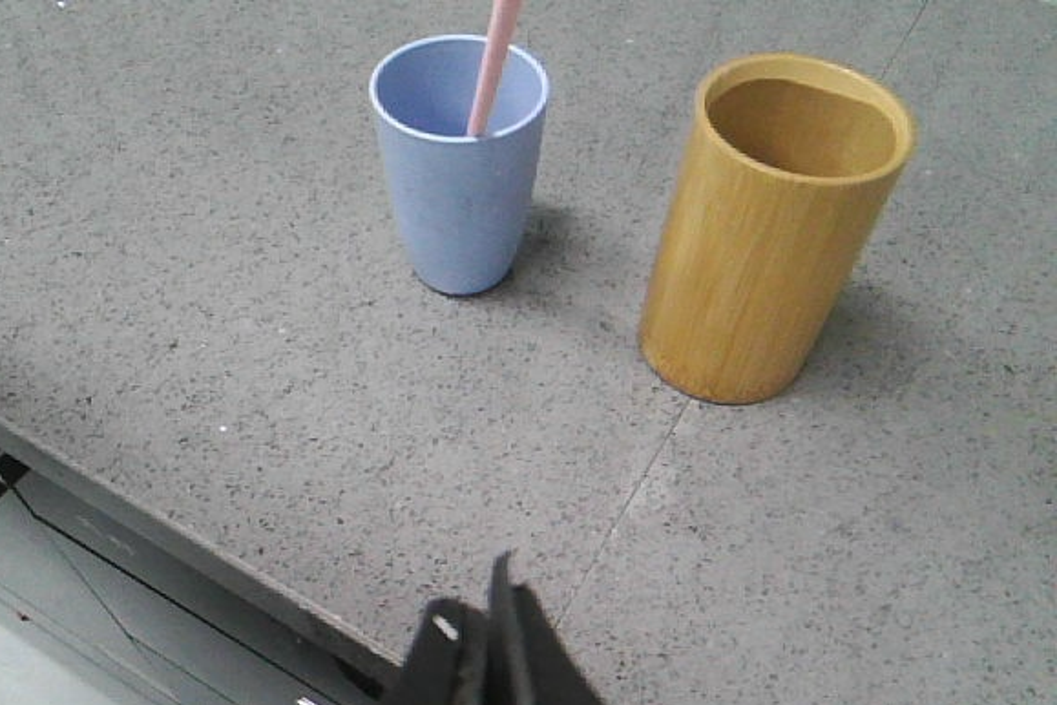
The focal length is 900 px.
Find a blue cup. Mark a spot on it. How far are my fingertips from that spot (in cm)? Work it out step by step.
Where the fingertips would meet: pixel (490, 664), depth ≈ 11.7 cm
Blue cup: pixel (459, 187), depth ≈ 39.0 cm
Forward = object depth - fingertip depth = 39.0 - 11.7 = 27.3 cm
Right of the fingertips ≈ -0.6 cm
Down from the fingertips ≈ -13.2 cm
Straight-line distance = sqrt(forward^2 + right^2 + down^2) = sqrt(27.3^2 + (-0.6)^2 + (-13.2)^2) = 30.3 cm
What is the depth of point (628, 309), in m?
0.459
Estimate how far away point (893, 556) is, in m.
0.377
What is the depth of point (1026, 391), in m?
0.429
